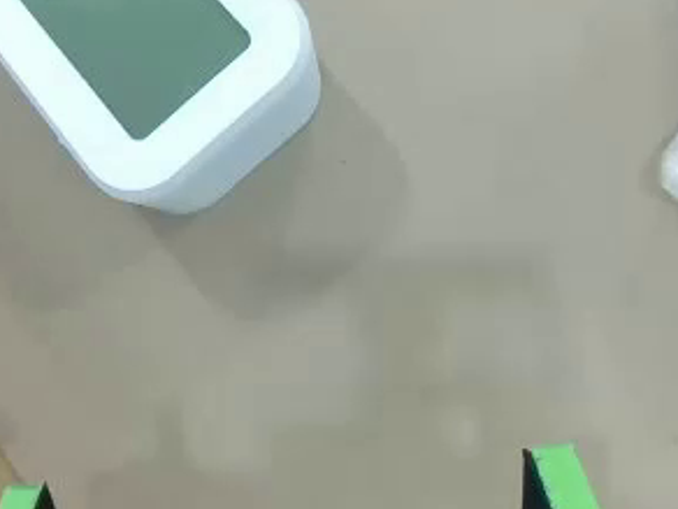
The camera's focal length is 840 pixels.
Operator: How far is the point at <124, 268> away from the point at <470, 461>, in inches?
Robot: 4.7 inches
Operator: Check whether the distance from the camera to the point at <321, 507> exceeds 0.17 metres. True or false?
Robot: true
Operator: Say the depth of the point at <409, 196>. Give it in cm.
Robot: 25.0 centimetres
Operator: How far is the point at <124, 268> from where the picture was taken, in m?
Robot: 0.255 metres
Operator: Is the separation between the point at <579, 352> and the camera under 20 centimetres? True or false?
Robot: false
